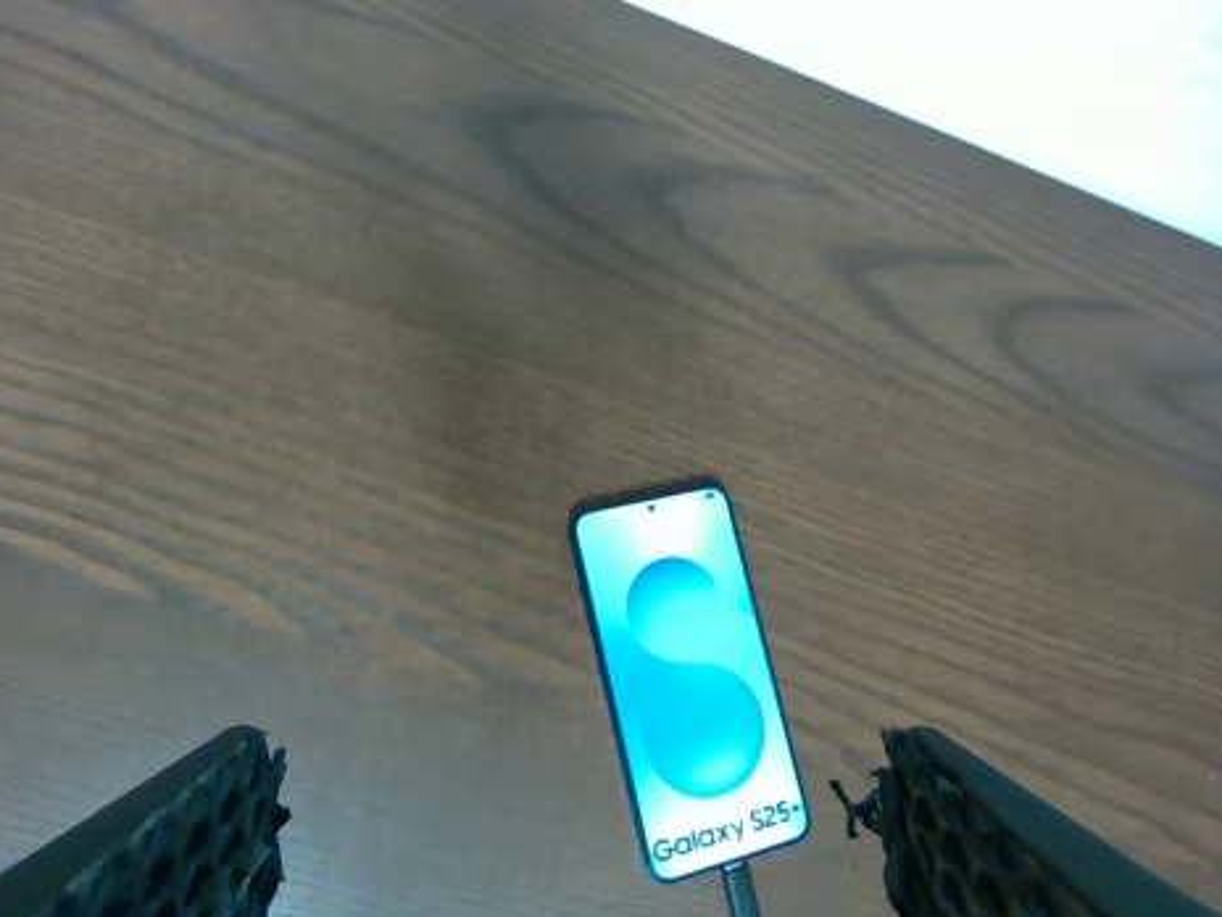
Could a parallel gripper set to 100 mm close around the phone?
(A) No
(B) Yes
B
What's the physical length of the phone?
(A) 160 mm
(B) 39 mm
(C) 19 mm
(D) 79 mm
A
